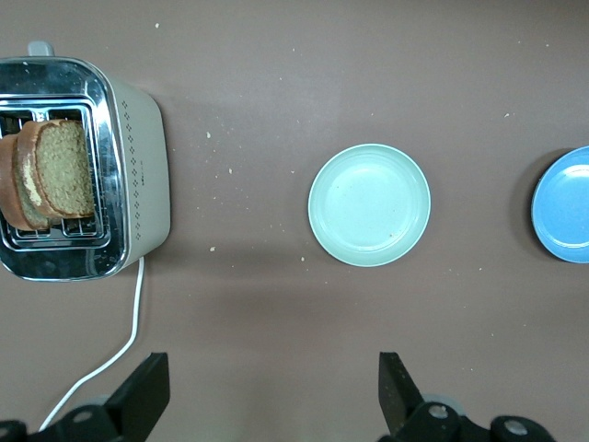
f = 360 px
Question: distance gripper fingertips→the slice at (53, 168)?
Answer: 33.8 cm.

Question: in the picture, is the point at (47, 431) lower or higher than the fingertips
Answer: Lower.

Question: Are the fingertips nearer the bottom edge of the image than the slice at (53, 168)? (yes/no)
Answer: Yes.

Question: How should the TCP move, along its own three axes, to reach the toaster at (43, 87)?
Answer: Left: 25.7 cm, then up: 18.9 cm, then forward: 22.5 cm.

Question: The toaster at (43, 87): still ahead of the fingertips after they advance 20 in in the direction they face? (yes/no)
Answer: No.

